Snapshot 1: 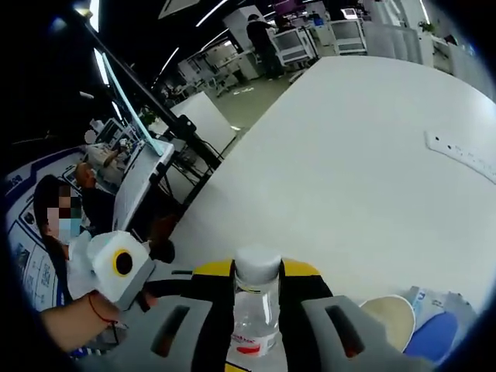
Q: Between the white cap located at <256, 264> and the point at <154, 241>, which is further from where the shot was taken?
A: The point at <154, 241>
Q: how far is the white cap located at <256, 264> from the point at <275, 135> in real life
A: 34.0 centimeters
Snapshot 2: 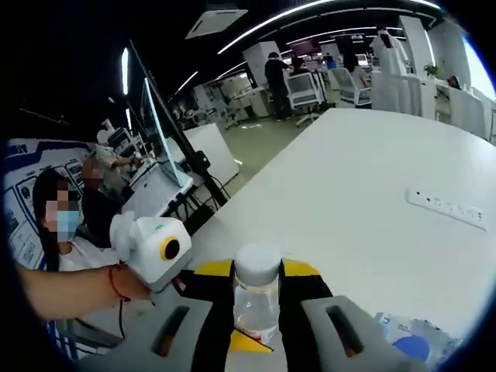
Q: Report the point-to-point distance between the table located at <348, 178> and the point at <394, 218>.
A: 16.2 centimeters
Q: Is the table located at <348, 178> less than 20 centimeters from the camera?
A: Nope
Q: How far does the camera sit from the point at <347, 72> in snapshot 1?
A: 40.9 centimeters
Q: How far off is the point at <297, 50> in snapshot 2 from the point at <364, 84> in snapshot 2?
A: 159.2 centimeters
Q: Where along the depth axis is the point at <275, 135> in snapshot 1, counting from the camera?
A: 38.1 centimeters
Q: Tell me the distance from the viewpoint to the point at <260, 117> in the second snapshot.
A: 389.6 centimeters
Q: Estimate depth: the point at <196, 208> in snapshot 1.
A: 37.5 centimeters
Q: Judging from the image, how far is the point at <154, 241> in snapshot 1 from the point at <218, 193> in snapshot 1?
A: 41.1 centimeters
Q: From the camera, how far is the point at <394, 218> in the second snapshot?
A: 23.6 centimeters
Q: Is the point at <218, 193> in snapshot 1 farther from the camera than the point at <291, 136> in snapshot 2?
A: Nope
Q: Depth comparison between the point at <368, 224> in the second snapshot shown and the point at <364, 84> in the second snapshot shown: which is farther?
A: The point at <364, 84> in the second snapshot shown
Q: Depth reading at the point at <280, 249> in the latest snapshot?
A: 30.5 centimeters
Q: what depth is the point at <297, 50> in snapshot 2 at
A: 224.4 centimeters
